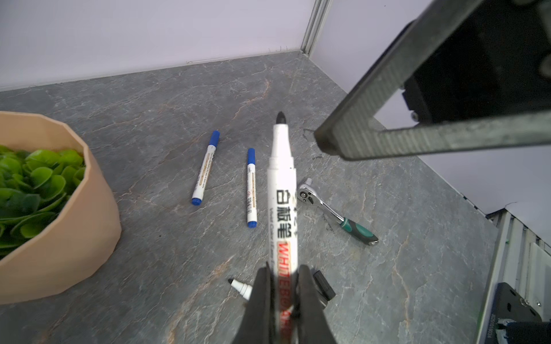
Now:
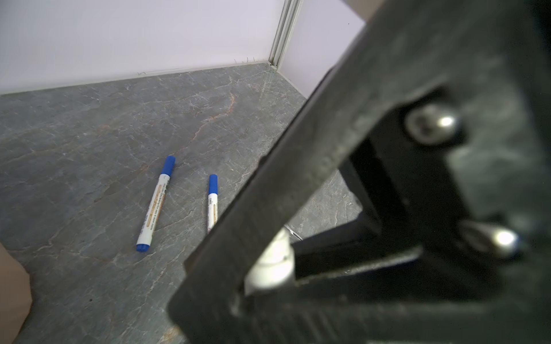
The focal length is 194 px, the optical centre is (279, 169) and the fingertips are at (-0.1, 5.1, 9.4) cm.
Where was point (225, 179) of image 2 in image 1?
[261, 153]
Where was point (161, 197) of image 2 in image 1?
[210, 164]
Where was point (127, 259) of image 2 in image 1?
[185, 210]
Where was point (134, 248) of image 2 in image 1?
[190, 201]
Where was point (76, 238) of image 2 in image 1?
[147, 189]
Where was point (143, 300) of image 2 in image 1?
[198, 241]
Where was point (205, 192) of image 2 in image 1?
[244, 163]
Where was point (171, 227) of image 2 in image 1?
[217, 188]
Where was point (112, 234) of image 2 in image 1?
[172, 189]
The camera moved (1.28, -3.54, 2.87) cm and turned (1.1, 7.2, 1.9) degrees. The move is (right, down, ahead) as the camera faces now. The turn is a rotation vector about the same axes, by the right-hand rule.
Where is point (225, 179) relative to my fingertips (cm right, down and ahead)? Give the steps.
Same point in image 1: (261, 153)
Lens distortion: small, but non-square pixels can throw off triangulation
Depth by eye ≈ 33.5 cm
Right of the camera ≈ -9.2 cm
Down from the camera ≈ 1.6 cm
Offset = (right, down, depth) - fingertips = (-9.2, 1.6, 33.5) - (-0.1, 5.1, 9.4) = (-9.1, -3.5, 24.1) cm
Between the fingers? no
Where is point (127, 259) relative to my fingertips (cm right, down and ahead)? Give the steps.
Same point in image 1: (185, 210)
Lens distortion: small
Corrected for the turn = (185, 210) rotated by (-1.1, -7.2, -1.9) degrees = (154, 221)
Shift in y = 221 - 259 = -38 px
Pixels from centre = 221 - 169 = 52 px
Depth = (focal length · move down - pixels from centre · move ahead) / shift = (194 · (-3.54) - 52 · 2.87) / (-38) = (-686.76 - 149.24) / (-38) = -836 / (-38) = 22.0 cm
Right of the camera ≈ -17.3 cm
Down from the camera ≈ 9.7 cm
Offset = (right, down, depth) - fingertips = (-17.3, 9.7, 22.0) - (-0.1, 5.1, 9.4) = (-17.2, 4.6, 12.6) cm
Between the fingers? no
